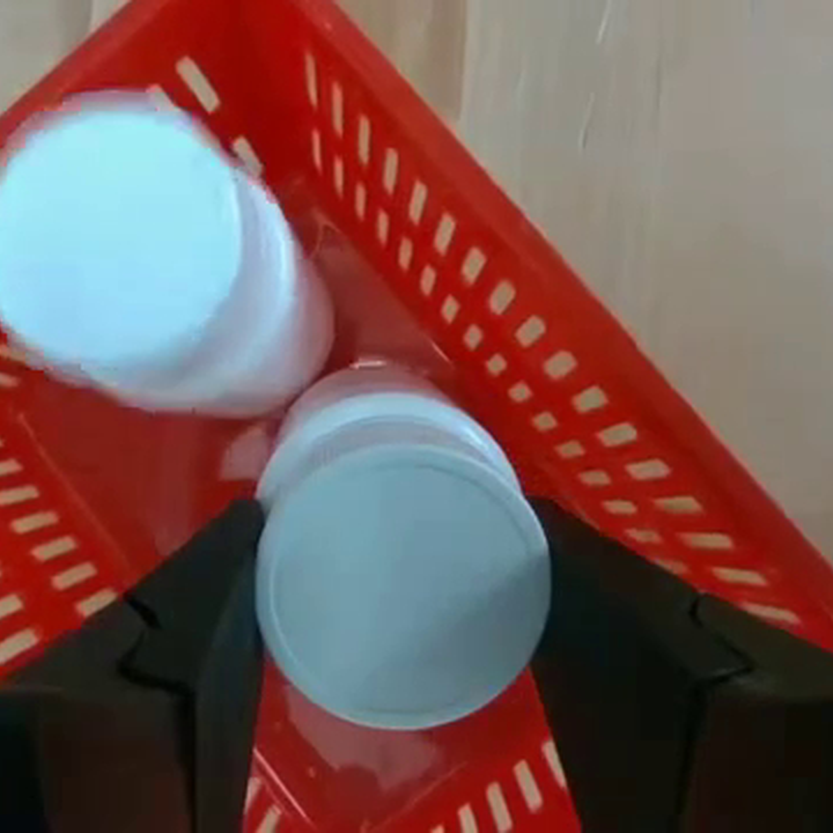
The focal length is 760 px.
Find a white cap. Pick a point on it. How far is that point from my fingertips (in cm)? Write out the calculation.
Where the fingertips would meet: at (409, 540), depth ≈ 10.9 cm
White cap: at (403, 563), depth ≈ 8.7 cm
Ahead = object depth − fingertip depth = 8.7 − 10.9 = -2.2 cm
Right of the fingertips ≈ -0.3 cm
Down from the fingertips ≈ -0.1 cm
Distance = √(ahead² + right² + down²) = √((-2.2)² + (-0.3)² + (-0.1)²) = 2.2 cm
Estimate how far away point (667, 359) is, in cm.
15.5
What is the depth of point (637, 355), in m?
0.103
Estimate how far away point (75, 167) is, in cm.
9.6
